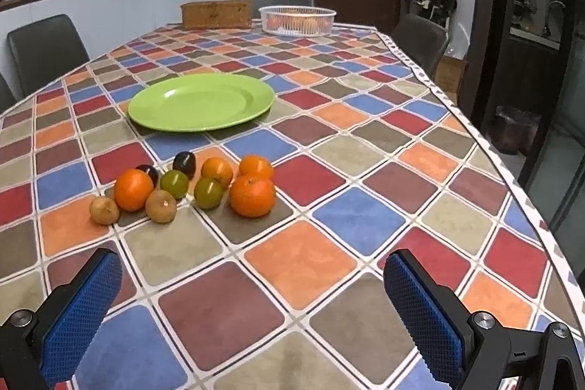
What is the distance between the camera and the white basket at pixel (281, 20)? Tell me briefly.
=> The depth is 94.1 cm.
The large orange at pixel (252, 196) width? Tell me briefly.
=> Just about 4.0 cm.
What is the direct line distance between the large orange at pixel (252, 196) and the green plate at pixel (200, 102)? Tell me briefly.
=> roughly 26.8 cm
